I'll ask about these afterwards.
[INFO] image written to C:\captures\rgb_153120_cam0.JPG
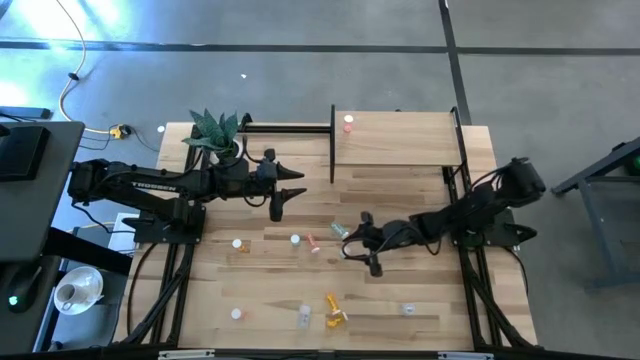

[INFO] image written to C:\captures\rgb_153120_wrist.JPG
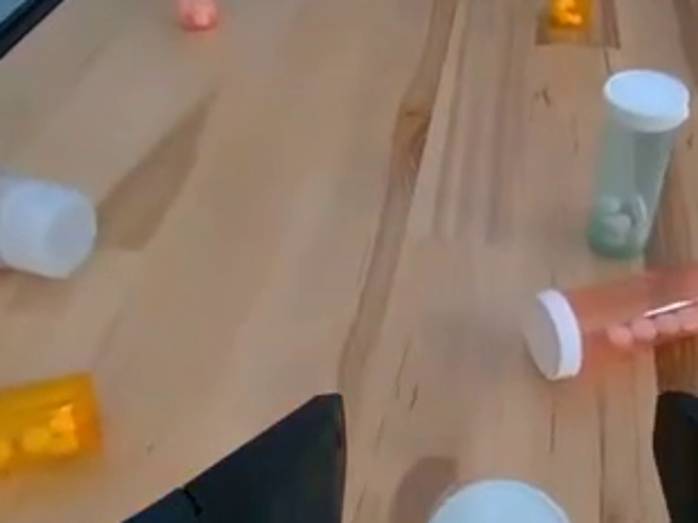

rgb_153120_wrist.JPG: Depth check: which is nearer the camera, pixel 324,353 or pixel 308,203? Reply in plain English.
That's pixel 324,353.
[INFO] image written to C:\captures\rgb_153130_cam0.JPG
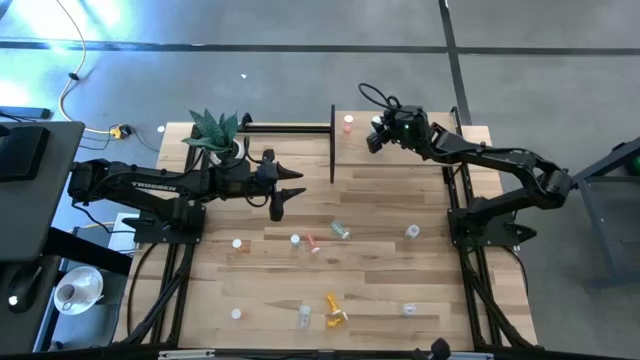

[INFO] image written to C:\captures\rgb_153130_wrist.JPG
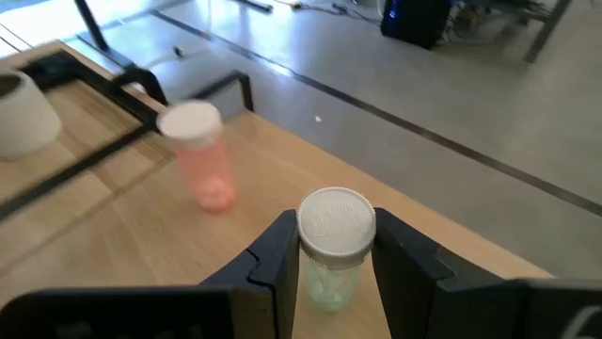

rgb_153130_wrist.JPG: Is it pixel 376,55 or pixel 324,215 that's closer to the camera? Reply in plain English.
Pixel 324,215, I think.
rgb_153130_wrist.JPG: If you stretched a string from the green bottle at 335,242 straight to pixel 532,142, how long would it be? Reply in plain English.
Close to 204.9 cm.
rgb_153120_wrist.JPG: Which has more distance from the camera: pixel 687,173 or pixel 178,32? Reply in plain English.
Pixel 178,32 is farther.
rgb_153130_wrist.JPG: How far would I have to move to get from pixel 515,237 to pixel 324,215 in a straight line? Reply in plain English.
About 149.8 cm apart.
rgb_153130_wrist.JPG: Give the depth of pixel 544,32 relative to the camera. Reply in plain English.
It's about 236.8 cm away.
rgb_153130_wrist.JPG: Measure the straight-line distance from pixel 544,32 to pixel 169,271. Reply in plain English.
315.3 cm or so.
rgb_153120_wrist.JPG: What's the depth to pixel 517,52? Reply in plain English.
The camera is 36.6 cm from pixel 517,52.
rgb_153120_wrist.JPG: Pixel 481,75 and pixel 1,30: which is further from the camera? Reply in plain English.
pixel 1,30
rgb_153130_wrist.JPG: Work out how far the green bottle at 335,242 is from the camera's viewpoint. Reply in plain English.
I'd say 9.0 cm.
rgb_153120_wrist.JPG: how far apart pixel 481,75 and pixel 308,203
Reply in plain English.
Straight line: 12.2 cm.
